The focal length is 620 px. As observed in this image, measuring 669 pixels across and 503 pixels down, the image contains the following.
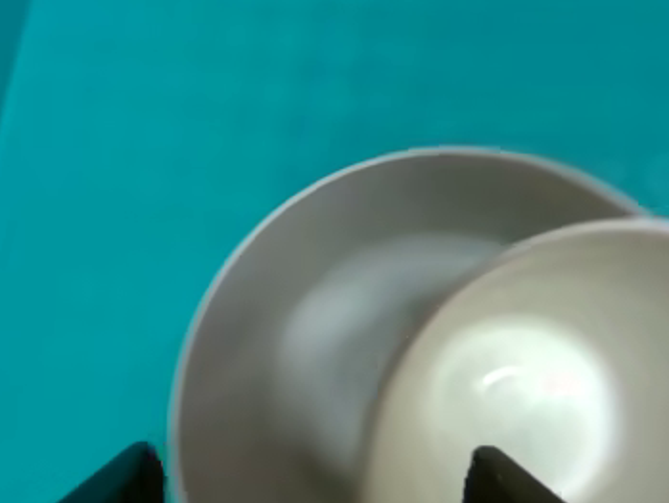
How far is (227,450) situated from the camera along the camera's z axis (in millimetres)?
148

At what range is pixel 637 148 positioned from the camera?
17.7 cm

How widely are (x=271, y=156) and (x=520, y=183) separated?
8.1cm

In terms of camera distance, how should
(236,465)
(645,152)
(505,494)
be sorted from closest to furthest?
(505,494)
(236,465)
(645,152)

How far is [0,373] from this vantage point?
0.193m

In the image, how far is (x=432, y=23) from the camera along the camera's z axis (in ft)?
0.620

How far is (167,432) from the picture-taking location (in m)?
0.184

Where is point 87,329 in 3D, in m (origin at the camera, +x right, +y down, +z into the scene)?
(-0.077, 0.024, 0.191)

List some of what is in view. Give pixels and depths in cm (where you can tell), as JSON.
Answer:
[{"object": "grey bowl", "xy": [280, 350], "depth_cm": 16.5}, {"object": "teal tray", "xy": [89, 139], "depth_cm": 19.9}, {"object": "white bowl", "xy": [643, 409]}]

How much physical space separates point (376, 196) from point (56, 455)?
0.421ft

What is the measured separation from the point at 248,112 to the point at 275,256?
62 millimetres

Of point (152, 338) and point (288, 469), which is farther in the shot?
point (152, 338)

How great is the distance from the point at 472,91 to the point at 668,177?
5.9 cm

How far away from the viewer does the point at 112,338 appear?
0.623 ft

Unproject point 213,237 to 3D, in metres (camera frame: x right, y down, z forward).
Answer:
(-0.037, -0.004, 0.190)

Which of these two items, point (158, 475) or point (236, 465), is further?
point (236, 465)

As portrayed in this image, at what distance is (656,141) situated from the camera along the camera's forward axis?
0.176 m

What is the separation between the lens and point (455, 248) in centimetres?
16.3
